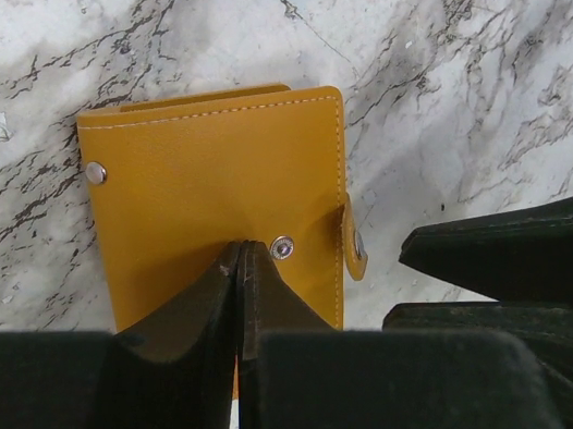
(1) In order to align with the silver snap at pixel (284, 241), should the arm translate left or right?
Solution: right
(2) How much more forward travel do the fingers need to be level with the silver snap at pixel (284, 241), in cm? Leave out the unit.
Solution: 0.5
